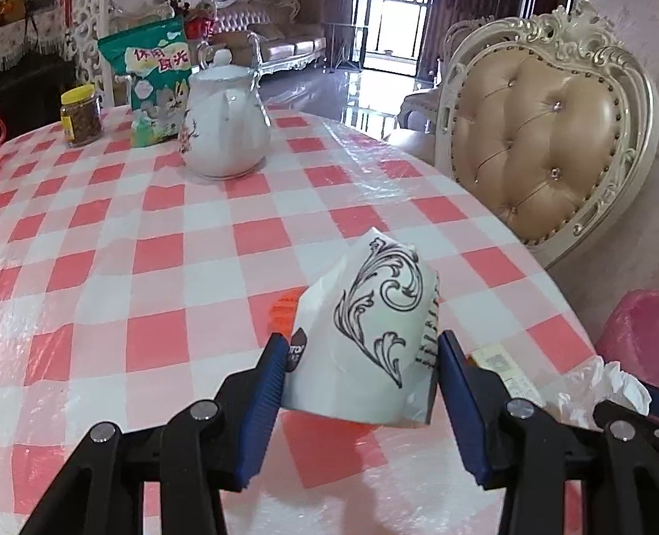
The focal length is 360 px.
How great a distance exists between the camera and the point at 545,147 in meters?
0.530

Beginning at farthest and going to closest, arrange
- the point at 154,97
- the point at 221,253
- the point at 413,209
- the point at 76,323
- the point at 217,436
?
1. the point at 154,97
2. the point at 413,209
3. the point at 221,253
4. the point at 76,323
5. the point at 217,436

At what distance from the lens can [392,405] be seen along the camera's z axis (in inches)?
3.77

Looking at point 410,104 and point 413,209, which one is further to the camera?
point 410,104

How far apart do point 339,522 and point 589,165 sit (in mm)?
612

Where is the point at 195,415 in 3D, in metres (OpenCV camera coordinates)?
(-0.031, 0.034, 0.074)

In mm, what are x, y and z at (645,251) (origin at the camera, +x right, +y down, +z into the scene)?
(515, -20, 420)

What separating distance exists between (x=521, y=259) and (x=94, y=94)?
2.580ft

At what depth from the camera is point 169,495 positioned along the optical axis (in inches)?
2.02

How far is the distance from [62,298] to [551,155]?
74.1 centimetres

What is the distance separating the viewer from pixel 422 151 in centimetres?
127.8

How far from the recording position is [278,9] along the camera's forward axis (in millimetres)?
4364

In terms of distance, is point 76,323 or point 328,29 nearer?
point 76,323

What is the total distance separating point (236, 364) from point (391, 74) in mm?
5622

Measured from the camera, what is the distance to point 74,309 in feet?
0.922

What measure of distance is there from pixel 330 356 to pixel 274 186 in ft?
1.278

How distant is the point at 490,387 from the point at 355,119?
347.5 centimetres

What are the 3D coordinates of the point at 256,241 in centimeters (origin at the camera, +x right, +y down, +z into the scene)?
(-7.7, -2.7, 37.3)

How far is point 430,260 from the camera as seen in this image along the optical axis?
36.2 cm

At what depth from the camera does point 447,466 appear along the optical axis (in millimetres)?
202

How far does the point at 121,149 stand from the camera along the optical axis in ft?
1.794

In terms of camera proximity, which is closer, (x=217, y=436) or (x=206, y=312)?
(x=217, y=436)

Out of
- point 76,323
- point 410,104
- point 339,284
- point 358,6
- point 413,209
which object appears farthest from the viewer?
point 358,6
